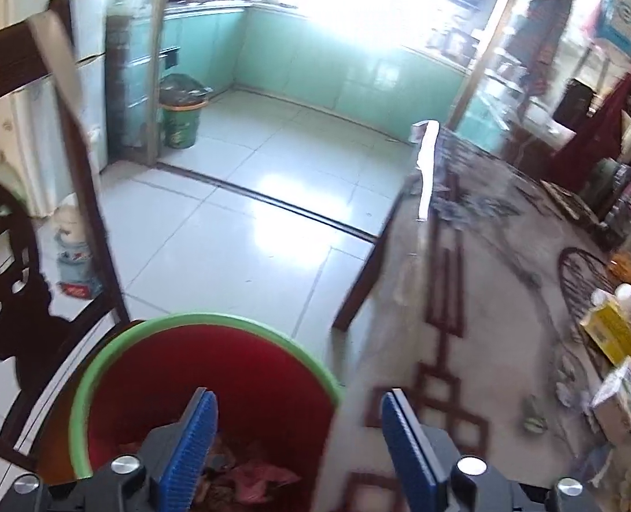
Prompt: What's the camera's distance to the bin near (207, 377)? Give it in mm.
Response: 359 millimetres

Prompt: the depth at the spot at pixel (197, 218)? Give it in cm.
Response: 143.7 centimetres

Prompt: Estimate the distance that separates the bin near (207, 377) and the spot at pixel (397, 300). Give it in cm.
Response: 21.7 centimetres

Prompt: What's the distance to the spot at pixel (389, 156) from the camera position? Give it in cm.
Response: 237.6 centimetres

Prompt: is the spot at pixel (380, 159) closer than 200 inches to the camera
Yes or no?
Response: yes

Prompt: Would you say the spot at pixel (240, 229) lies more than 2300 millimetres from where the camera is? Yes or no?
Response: no

